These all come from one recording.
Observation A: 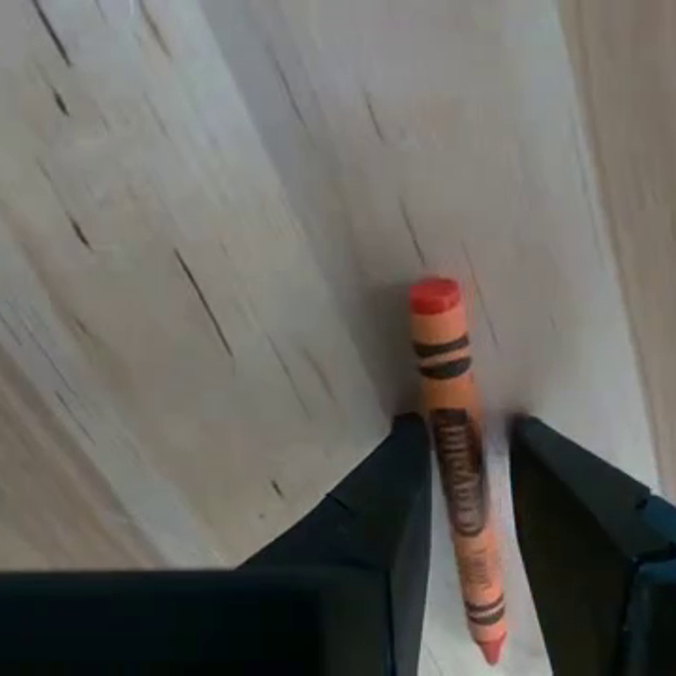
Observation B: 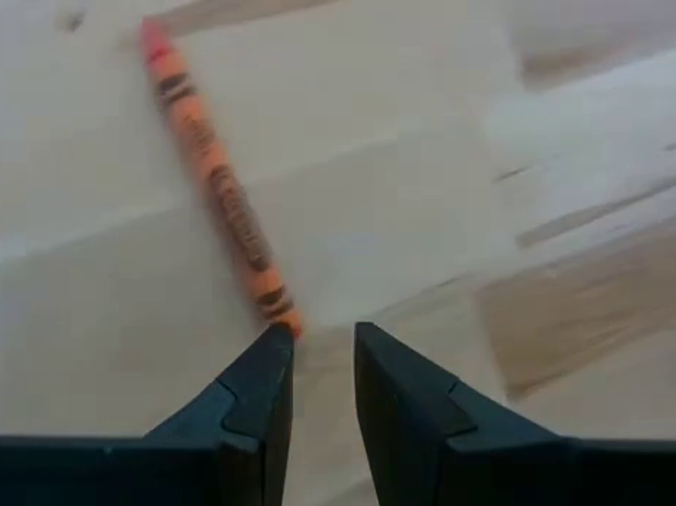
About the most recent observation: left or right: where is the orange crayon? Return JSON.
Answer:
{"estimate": "left"}
